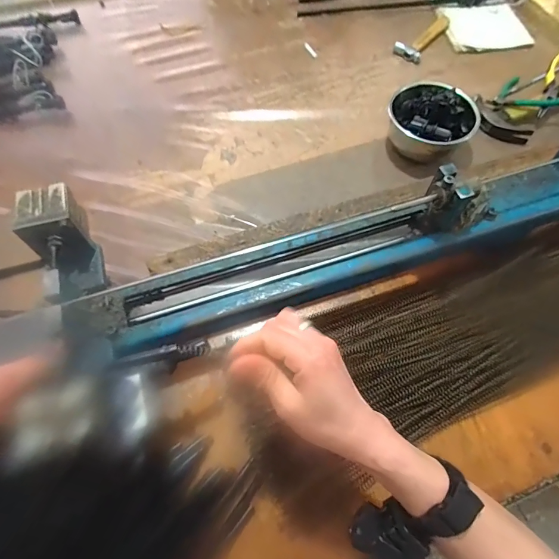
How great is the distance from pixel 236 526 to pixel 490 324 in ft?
1.309

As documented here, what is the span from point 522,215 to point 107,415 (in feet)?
1.798

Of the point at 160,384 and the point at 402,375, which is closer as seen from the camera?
the point at 160,384

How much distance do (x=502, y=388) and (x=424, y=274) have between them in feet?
0.604

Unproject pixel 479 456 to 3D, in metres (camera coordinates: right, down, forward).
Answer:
(0.233, 0.208, 0.384)

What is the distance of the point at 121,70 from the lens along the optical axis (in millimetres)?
793

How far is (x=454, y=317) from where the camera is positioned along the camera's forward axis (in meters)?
0.473

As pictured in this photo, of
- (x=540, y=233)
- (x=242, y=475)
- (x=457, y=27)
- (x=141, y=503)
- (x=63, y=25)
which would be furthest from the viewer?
(x=457, y=27)

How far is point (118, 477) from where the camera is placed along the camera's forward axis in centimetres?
33.7

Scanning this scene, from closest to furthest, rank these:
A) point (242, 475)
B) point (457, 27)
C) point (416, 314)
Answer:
point (242, 475), point (416, 314), point (457, 27)

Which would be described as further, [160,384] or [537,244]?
[537,244]

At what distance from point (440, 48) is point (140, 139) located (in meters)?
0.691

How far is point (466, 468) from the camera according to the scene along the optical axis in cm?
37.3

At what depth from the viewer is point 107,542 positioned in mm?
318

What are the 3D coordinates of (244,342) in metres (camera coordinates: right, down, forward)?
(-0.026, 0.050, 0.265)

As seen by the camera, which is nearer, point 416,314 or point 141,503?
point 141,503

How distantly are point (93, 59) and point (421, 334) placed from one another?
0.821 metres

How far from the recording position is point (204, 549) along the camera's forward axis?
1.130 feet

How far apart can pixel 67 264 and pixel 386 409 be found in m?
0.393

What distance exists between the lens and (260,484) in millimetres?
379

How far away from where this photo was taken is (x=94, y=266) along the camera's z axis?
409mm

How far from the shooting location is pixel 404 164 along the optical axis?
62.8 cm

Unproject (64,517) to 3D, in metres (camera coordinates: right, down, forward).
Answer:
(-0.191, 0.213, 0.303)
